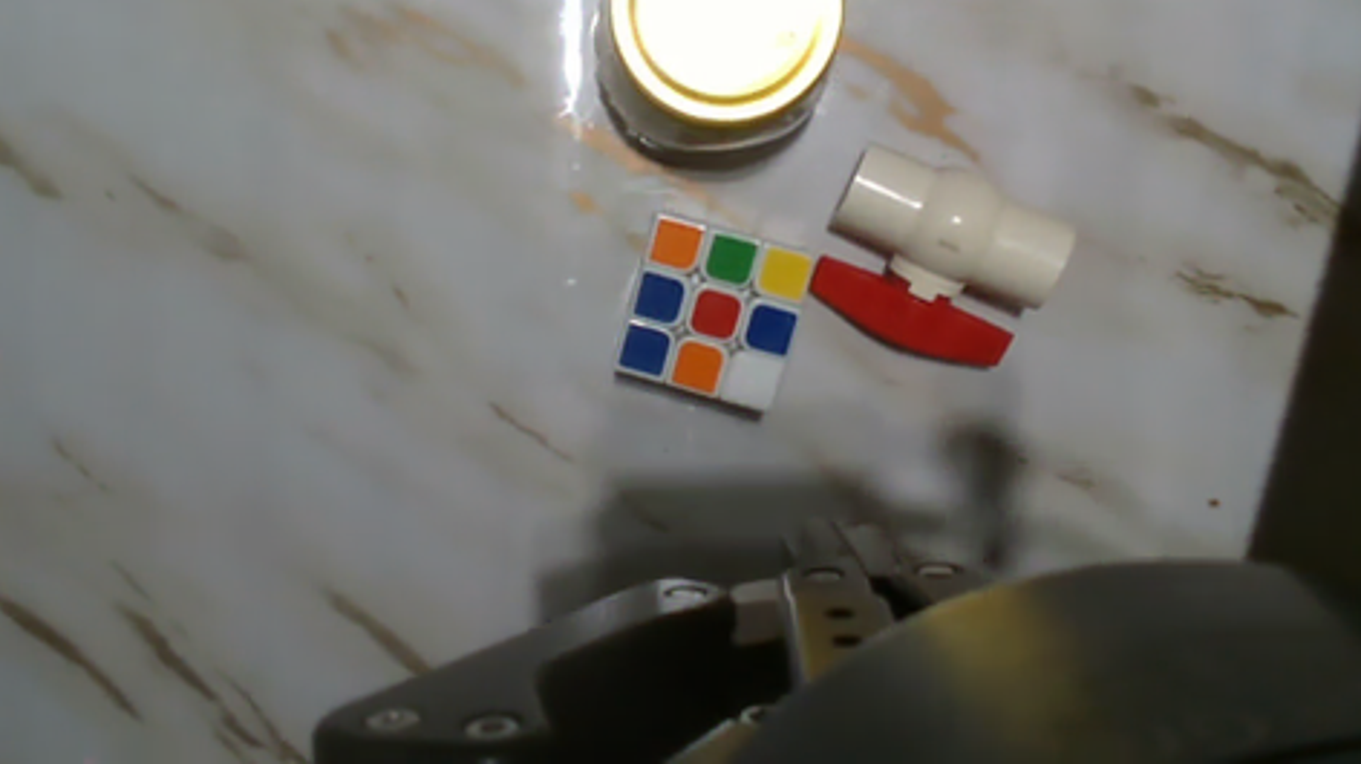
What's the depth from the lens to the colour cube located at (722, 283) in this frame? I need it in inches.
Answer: It's 16.9 inches away.
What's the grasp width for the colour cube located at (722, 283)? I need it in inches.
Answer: 2.1 inches or so.
